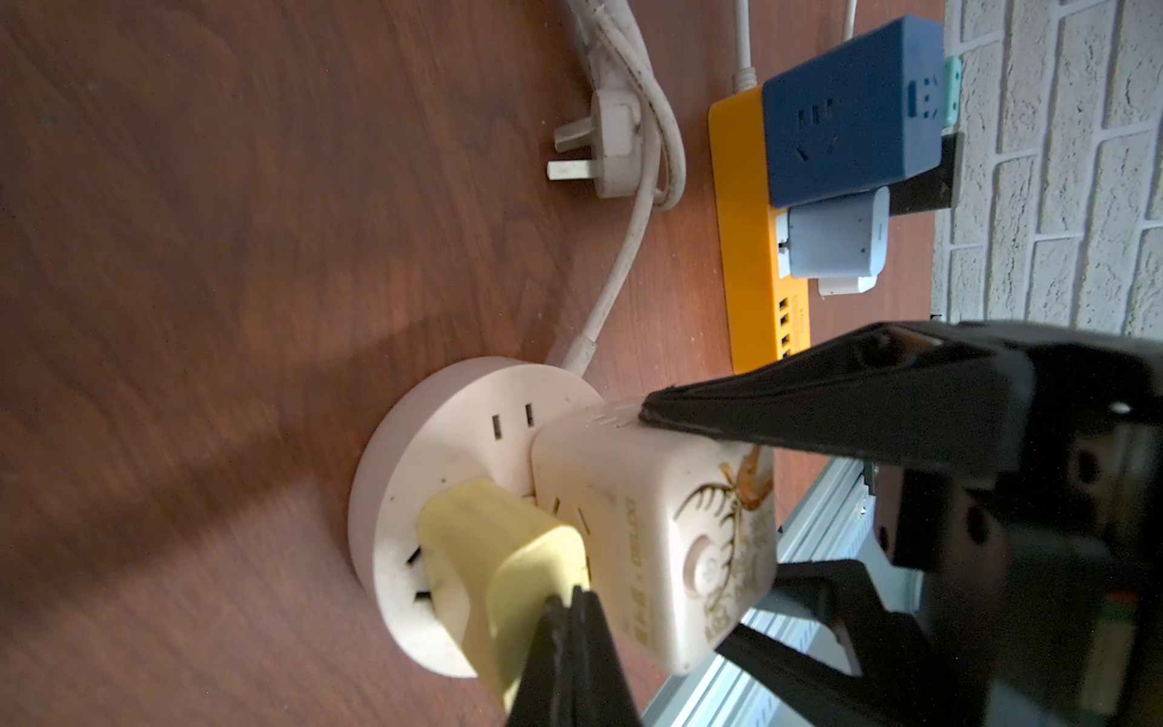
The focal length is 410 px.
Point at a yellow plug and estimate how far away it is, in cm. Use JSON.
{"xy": [503, 554], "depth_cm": 8.5}
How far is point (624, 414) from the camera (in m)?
0.133
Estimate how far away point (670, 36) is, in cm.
19.6
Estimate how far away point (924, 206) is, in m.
0.306
